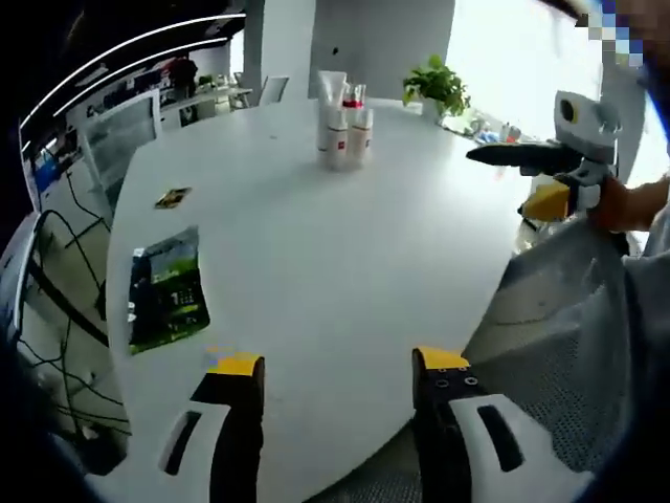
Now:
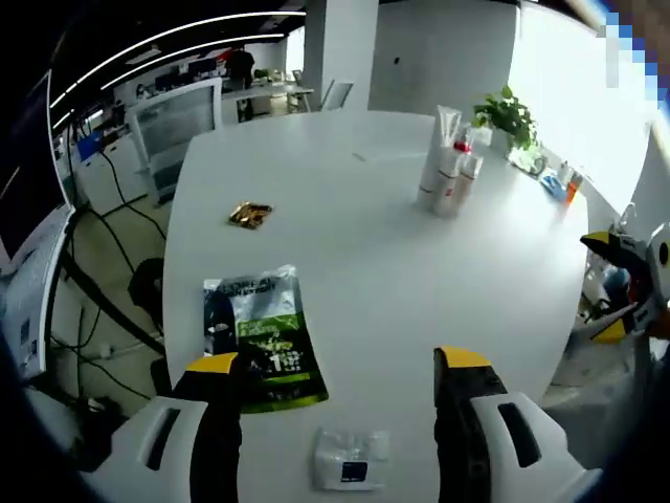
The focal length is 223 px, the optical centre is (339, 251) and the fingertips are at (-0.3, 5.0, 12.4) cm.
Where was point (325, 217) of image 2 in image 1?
[232, 187]
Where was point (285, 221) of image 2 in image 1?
[199, 197]
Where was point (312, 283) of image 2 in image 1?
[215, 240]
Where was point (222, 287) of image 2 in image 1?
[146, 253]
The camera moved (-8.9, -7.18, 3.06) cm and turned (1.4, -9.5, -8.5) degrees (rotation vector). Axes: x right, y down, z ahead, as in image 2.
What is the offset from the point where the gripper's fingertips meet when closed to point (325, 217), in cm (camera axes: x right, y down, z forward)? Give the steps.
Same point in image 1: (232, 187)
Lens distortion: too large to triangulate
Estimated depth ≈ 33.8 cm
Right of the camera = (x - centre x) × depth / focal length = (325 - 339) × 33.8 / 223 = -2.1 cm
Down from the camera = (y - centre y) × depth / focal length = (217 - 251) × 33.8 / 223 = -5.2 cm
Offset = (right, down, depth) - fingertips = (-2.1, -5.2, 33.8) - (-0.3, 5.0, 12.4) = (-1.8, -10.2, 21.4) cm
If I closed now, would that point be between the fingertips? no
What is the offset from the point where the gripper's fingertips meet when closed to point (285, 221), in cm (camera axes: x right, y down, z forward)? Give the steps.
Same point in image 1: (199, 197)
Lens distortion: too large to triangulate
Estimated depth ≈ 32.5 cm
Right of the camera ≈ -8.1 cm
Down from the camera ≈ -4.5 cm
Offset = (right, down, depth) - fingertips = (-8.1, -4.5, 32.5) - (-0.3, 5.0, 12.4) = (-7.8, -9.5, 20.1) cm
If I closed now, would that point be between the fingertips? no
